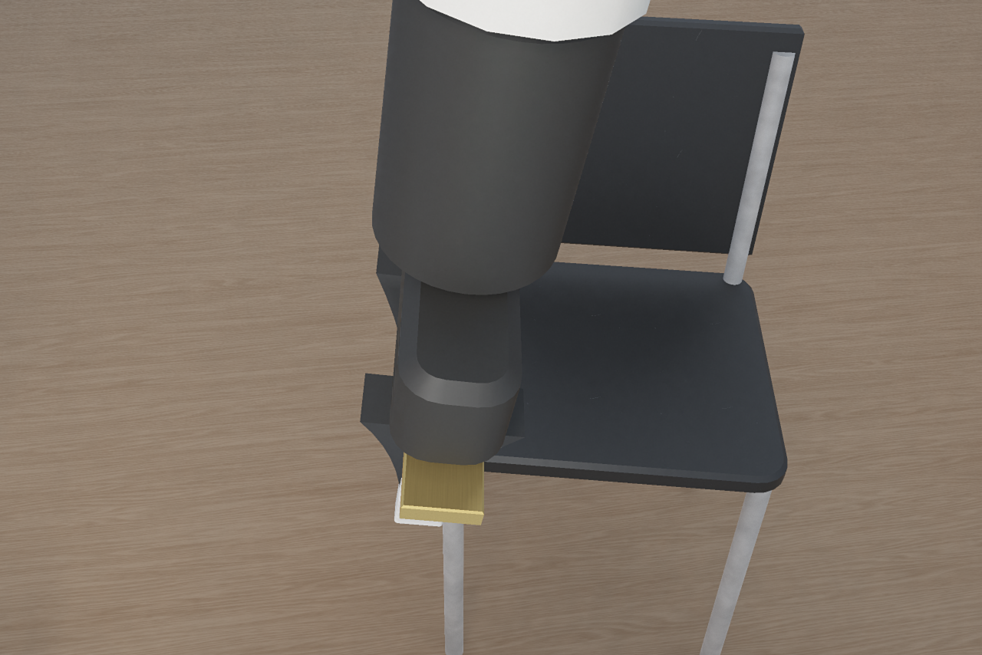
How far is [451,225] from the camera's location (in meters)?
0.22

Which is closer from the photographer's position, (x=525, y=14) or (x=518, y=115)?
(x=525, y=14)

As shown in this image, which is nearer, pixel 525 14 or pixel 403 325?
pixel 525 14

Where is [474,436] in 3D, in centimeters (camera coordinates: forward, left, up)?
(22.8, 0.4, -2.6)

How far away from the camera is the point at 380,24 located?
3302 mm

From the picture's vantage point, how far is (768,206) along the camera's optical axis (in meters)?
2.46

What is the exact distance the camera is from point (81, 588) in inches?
60.74

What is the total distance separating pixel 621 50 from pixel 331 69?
77.51 inches

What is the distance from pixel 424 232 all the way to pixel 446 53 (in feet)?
0.15

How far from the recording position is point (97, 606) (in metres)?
1.52

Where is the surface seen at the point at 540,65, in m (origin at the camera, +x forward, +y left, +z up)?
(0.186, -0.010, 0.051)

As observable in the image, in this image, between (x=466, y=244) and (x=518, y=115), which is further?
(x=466, y=244)

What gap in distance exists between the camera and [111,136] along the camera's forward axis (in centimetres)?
267.2

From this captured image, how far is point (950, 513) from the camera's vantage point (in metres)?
1.70

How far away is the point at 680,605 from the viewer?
1.54 meters

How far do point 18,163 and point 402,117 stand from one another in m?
2.68

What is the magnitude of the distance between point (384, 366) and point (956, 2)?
2.83 meters

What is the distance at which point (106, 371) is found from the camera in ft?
6.35

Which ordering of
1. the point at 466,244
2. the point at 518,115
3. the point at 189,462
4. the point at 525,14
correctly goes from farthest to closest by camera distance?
the point at 189,462 > the point at 466,244 > the point at 518,115 > the point at 525,14

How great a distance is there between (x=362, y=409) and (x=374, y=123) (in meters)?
2.60

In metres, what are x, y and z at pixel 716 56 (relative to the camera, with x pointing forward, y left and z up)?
(1.227, -0.289, 0.347)

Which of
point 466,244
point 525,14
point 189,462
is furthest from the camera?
point 189,462

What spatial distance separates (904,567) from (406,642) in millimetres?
836
